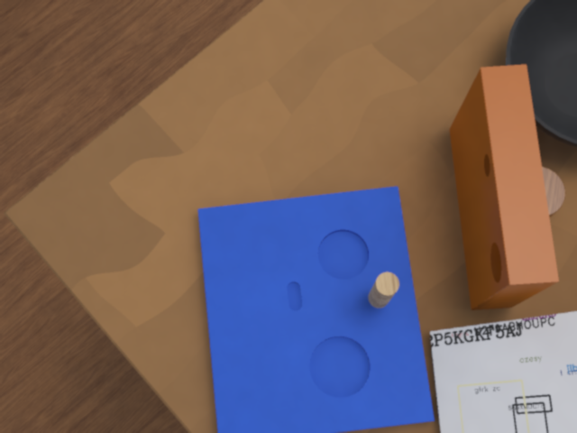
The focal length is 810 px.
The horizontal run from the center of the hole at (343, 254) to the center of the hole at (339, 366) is 9.3 centimetres.
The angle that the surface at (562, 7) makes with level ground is 57°.
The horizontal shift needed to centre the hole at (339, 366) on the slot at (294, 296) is 6.8 centimetres.
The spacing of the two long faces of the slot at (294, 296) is 1.1 centimetres.
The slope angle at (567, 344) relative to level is 38°.
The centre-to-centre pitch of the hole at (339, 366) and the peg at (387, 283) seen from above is 6.5 centimetres.
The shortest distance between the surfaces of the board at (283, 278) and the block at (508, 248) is 4.7 centimetres.
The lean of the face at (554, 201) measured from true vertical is 90°.
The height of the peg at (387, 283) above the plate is 6.8 centimetres.
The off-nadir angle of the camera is 14°.
